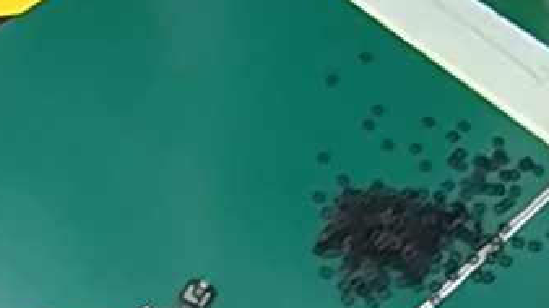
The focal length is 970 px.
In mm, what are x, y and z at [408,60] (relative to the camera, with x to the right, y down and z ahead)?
(56, -39, 413)

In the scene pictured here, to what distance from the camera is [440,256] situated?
0.355m

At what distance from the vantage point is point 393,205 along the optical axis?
0.359 m

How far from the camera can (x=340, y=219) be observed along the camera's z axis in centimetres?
36.1

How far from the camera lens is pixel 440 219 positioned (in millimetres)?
361

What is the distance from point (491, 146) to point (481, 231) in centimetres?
4.0

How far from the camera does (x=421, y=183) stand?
0.375 metres

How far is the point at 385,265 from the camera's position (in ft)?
1.154

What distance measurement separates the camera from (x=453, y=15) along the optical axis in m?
0.427

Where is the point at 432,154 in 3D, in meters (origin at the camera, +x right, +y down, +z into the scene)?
(0.061, 0.001, 0.383)

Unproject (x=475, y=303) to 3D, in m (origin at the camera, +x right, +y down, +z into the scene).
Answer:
(0.071, 0.053, 0.347)

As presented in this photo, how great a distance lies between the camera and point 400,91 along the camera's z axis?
1.316ft

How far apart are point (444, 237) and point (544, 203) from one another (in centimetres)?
4.4

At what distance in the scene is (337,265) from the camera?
1.154 ft
